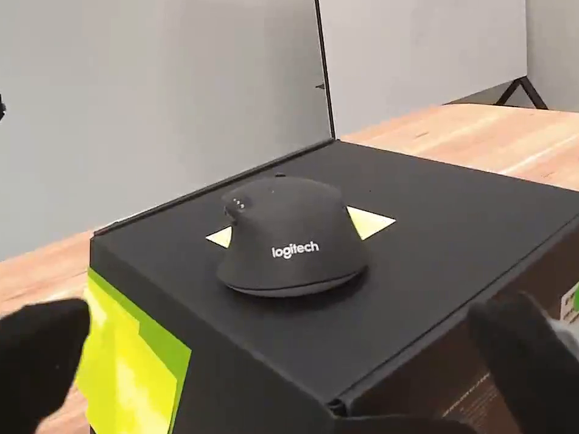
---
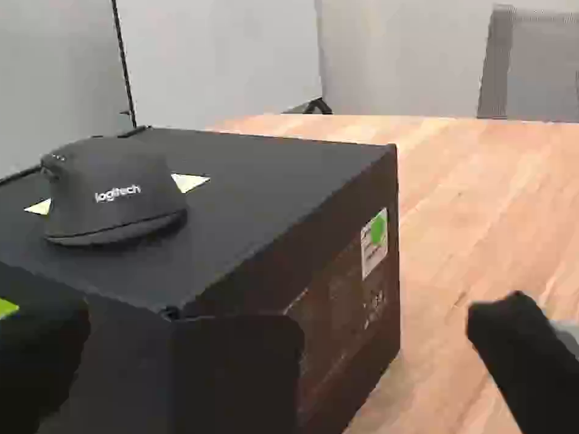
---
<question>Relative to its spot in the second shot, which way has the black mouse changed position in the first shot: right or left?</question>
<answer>right</answer>
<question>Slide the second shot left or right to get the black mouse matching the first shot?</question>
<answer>right</answer>
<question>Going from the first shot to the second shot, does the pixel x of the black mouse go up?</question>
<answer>no</answer>
